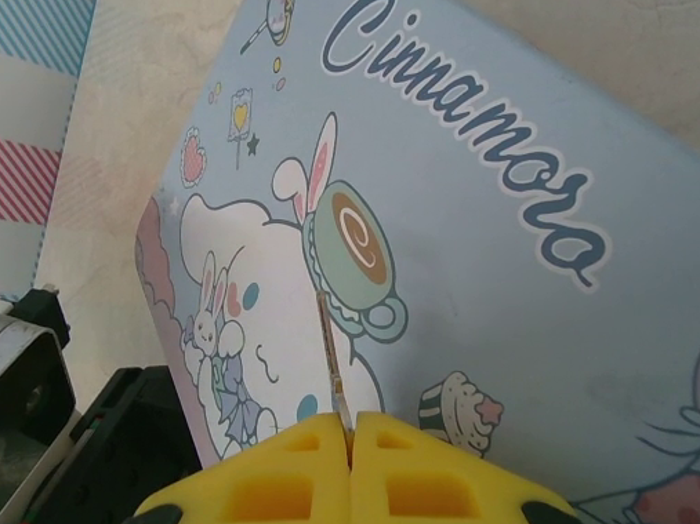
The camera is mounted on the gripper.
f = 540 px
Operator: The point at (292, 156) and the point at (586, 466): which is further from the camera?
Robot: point at (292, 156)
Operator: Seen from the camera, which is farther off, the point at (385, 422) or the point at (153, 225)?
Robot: point at (153, 225)
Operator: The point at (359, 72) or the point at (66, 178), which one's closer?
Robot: point at (359, 72)
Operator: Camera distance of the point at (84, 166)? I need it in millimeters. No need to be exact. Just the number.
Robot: 491
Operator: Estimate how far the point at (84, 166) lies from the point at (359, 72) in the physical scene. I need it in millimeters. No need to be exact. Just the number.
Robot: 446
